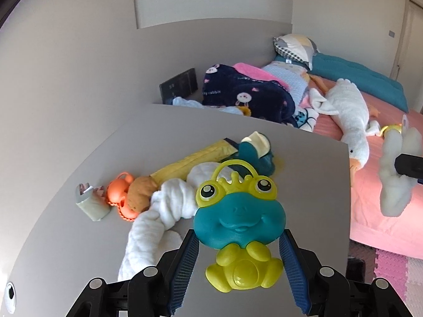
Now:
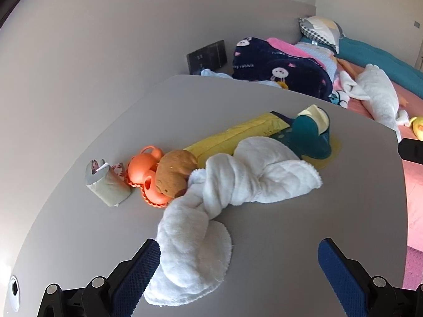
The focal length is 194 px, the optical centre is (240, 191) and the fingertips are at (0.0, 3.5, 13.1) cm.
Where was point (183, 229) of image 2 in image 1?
[144, 235]
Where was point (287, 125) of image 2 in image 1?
[236, 150]
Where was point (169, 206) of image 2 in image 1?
[136, 219]
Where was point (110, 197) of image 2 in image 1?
[94, 213]
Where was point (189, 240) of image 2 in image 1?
[149, 242]
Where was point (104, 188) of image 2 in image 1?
[90, 206]
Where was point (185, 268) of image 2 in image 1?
[145, 262]
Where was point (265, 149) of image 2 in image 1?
[211, 173]
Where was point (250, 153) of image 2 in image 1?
[199, 176]
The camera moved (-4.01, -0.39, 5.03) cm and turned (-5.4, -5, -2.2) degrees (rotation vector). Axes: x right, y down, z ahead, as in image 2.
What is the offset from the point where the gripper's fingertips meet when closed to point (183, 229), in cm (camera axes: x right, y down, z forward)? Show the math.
Same point in image 1: (144, 235)
Lens distortion: too large to triangulate
Depth by eye ≈ 13.0 cm
Right of the camera ≈ -4.0 cm
Down from the camera ≈ 2.7 cm
From the fingertips = (right, down, depth) − fingertips = (-4.0, 2.7, 13.0) − (0.0, 3.5, 13.1) = (-4.0, -0.8, -0.1) cm
Between the fingers? maybe
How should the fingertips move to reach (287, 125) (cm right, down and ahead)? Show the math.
Same point in image 1: (236, 150)
Lens distortion: too large to triangulate
Depth by eye ≈ 23.9 cm
Right of the camera ≈ 6.2 cm
Down from the camera ≈ -8.7 cm
From the fingertips = (right, down, depth) − fingertips = (6.2, -8.7, 23.9) − (0.0, 3.5, 13.1) = (6.2, -12.2, 10.8) cm
Between the fingers? no
